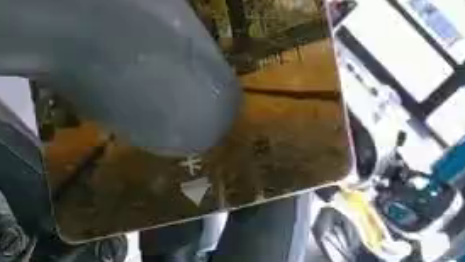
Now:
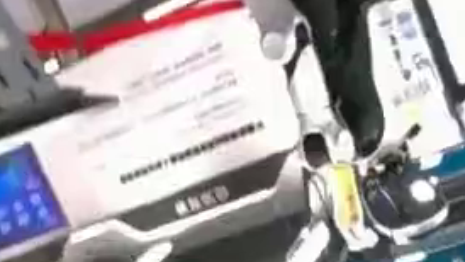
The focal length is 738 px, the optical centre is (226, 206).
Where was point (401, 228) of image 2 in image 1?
[426, 228]
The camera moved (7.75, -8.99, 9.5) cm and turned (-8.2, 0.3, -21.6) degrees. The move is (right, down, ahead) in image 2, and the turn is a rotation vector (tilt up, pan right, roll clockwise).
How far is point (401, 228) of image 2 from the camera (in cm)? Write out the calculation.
Match in image 1: (426, 228)
Lens distortion: small
Without the rotation = (426, 228) rotated by (8.2, -0.3, 21.6) degrees = (419, 196)
Parallax in y = 196 - 228 = -32 px
Pixels from centre = 196 - 206 = -10 px
Depth = (focal length · move down - pixels from centre · move ahead) / parallax = (738 · (-8.99) - (-10) · 9.5) / (-32) = (-6634.62 - (-95)) / (-32) = -6539.62 / (-32) = 204.4 cm
